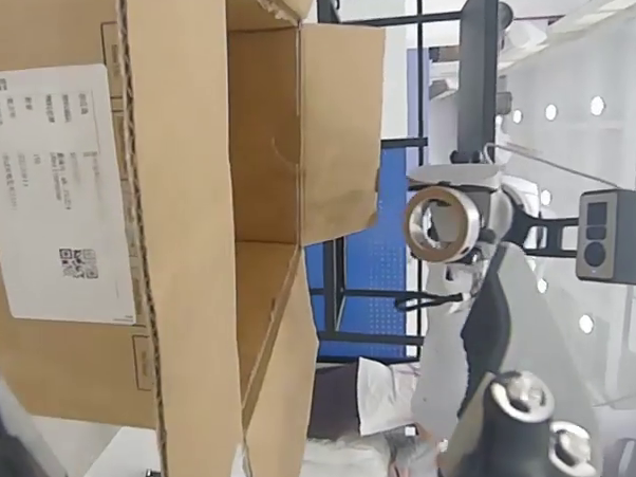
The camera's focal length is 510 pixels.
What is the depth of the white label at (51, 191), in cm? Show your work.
Actual size ≈ 12.2 cm
Edge pixels: (36, 69), (67, 320)
Size in pixels = √((67 - 36)² + (320 - 69)²) = 253 px
Depth = focal length · actual size / size in pixels = 510 · 12.2 / 253 = 24.6 cm
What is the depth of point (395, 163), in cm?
316.8
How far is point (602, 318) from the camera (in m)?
5.319
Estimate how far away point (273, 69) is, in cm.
43.5
